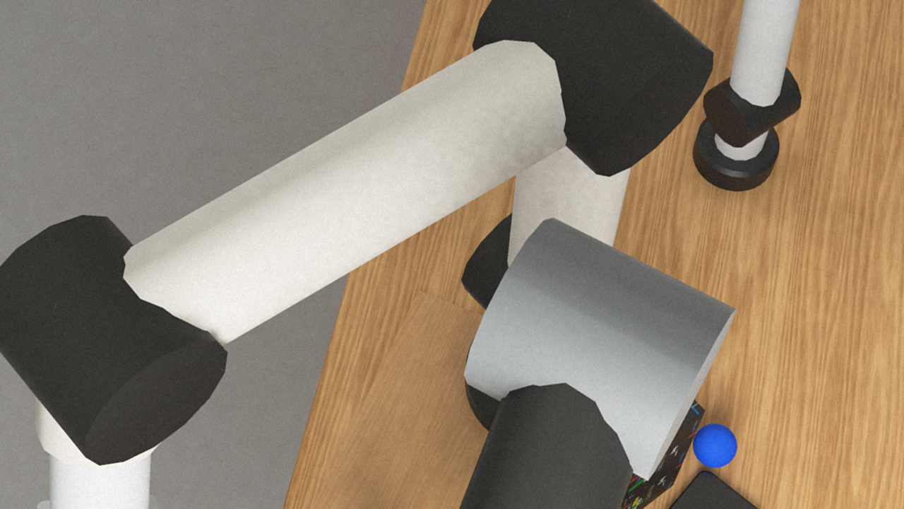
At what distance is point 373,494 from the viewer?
1.367 metres

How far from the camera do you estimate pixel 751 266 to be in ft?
4.882

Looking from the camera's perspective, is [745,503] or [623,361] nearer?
[623,361]

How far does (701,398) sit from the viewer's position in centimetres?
142.1

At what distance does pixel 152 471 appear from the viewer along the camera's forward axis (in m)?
2.238

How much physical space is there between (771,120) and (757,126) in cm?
1.9

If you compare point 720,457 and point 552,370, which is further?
point 720,457

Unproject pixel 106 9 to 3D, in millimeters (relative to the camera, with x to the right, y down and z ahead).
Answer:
(-600, -425, 2639)

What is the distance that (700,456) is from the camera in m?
1.367

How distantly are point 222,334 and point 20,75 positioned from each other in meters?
1.790

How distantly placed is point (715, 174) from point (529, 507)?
0.834 m

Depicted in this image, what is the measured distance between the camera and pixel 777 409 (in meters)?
1.417

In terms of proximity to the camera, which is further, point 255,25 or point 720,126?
point 255,25

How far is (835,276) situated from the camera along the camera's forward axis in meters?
1.485

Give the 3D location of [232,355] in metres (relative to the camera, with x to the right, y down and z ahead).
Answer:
(-0.338, 0.156, 2.330)

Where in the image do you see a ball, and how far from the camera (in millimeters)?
(715, 445), 1358 millimeters

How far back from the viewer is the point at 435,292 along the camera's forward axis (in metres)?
1.468

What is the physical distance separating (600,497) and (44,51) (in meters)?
2.057
